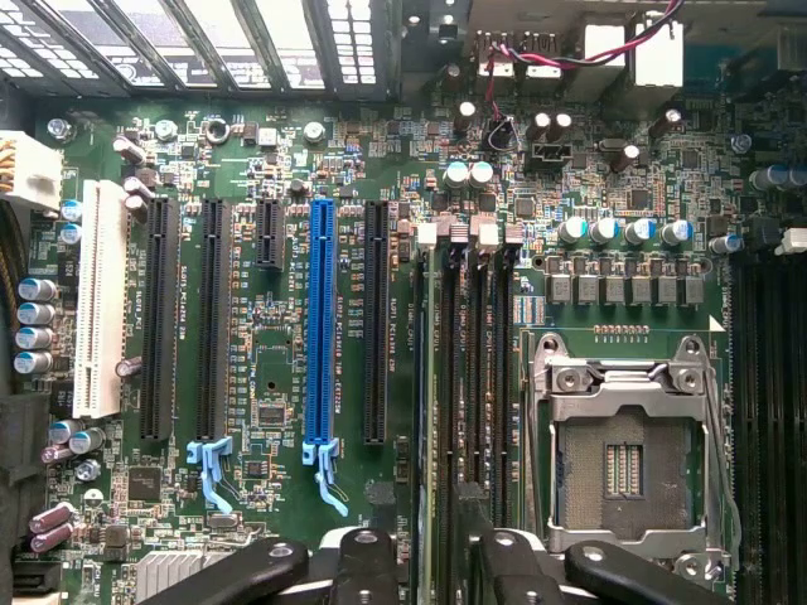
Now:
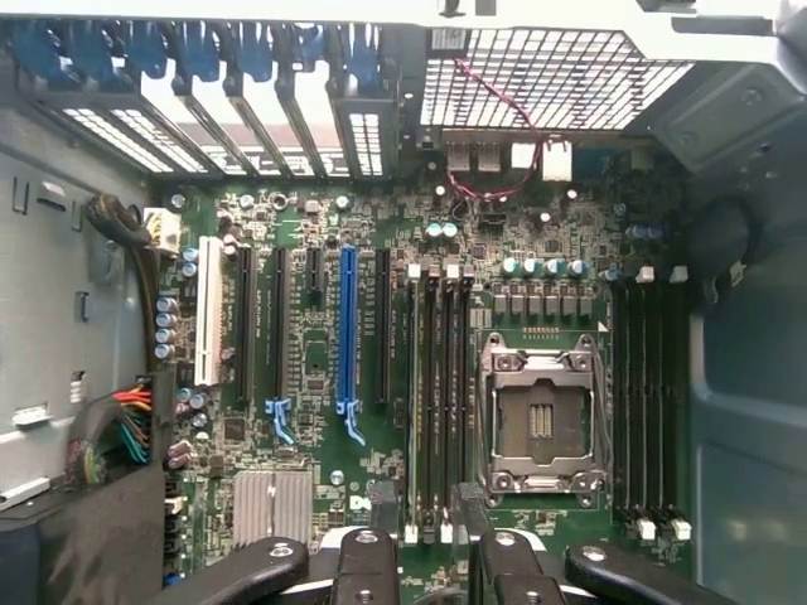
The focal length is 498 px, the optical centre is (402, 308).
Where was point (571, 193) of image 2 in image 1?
[672, 115]
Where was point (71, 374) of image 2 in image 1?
out of view
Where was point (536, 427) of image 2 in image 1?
[616, 481]
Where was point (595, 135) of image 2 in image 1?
[720, 14]
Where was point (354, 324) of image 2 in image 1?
[332, 320]
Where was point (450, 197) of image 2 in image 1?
[482, 122]
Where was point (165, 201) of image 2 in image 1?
[40, 129]
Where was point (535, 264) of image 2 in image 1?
[614, 225]
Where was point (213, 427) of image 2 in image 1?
[111, 482]
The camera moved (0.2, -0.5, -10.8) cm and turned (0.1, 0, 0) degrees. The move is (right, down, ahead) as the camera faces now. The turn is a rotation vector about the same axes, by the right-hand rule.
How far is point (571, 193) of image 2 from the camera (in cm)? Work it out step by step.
Same point in image 1: (672, 115)
Lens distortion: small
With the camera's turn undone = (672, 115) rotated by (-0.1, 0, 0) degrees = (672, 116)
Disparity in x = 672 − 571 = 101 px
Pixels from centre = 672 − 402 = 270 px
Depth = (focal length × move right − pixels from centre × move ahead) ÷ disparity = (498 × 0.2 − 270 × (-10.8)) ÷ 101 = (99.6 − (-2916)) ÷ 101 = 3015.6 ÷ 101 = 29.9 cm
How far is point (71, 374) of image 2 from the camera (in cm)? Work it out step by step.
Same point in image 1: out of view, so can't triangulate
Estimated depth ≈ 23.3 cm
